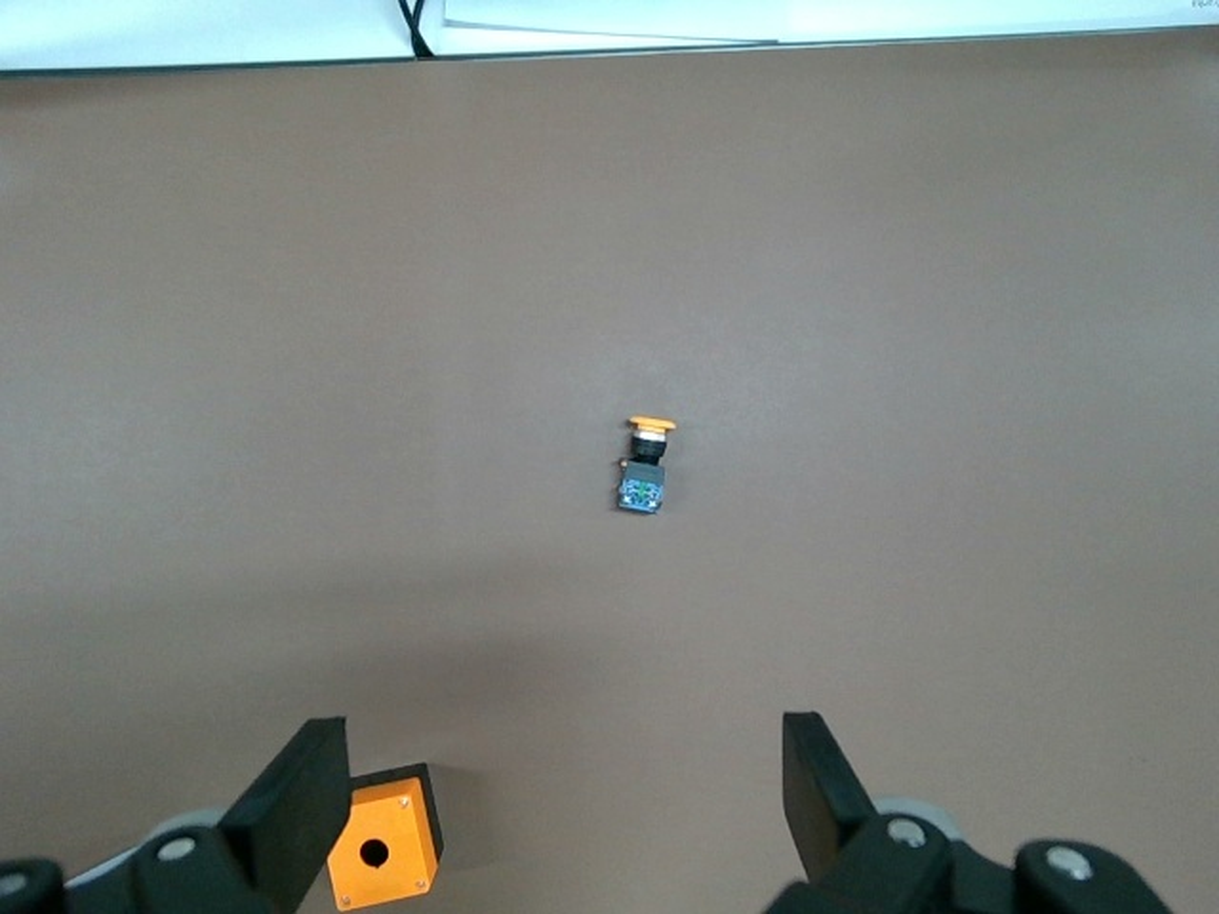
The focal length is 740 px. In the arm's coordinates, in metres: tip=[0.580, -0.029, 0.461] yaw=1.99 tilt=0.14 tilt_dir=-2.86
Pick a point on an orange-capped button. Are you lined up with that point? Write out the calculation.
Orange-capped button: at (646, 467)
Going straight down, the gripper lands at: (586, 542)
Error right in the picture ≈ 0.050 m
Error up in the picture ≈ 0.064 m
Picture right, in the arm's axes = (cos(yaw), sin(yaw)) = (cos(1.99), sin(1.99)) = (-0.407, 0.913)
Picture up, in the arm's axes = (-sin(yaw), cos(yaw)) = (-0.913, -0.407)
Move = error right × picture right + error up × picture up = 0.050 × (-0.407, 0.913) + 0.064 × (-0.913, -0.407) = (-0.079, 0.020) m
Goal = tip + move = (0.580, -0.029) + (-0.079, 0.020) = (0.501, -0.009) m
Distance to move = √((-0.079)² + 0.020²) = 0.081 m
Lined up (within 0.02 m)? 0.081 ≥ 0.02, so no
